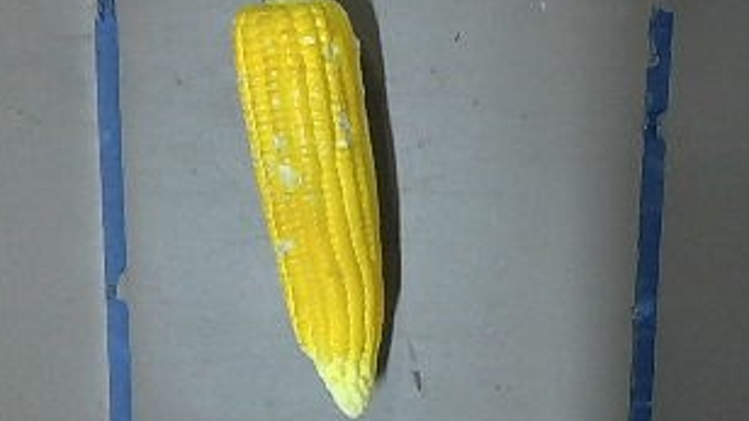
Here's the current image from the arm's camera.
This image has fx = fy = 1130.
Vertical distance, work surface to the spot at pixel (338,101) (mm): 41
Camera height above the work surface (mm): 480
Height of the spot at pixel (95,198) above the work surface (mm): 0
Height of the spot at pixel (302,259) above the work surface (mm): 44
